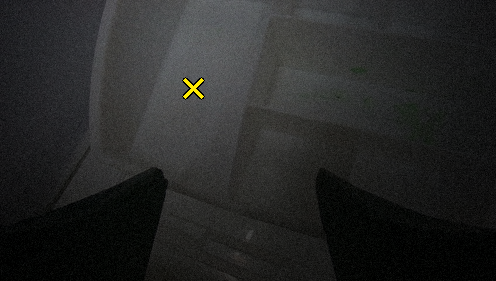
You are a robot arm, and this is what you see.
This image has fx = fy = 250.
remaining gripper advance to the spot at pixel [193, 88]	7.4 cm
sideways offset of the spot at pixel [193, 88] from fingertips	Left by 3.7 cm
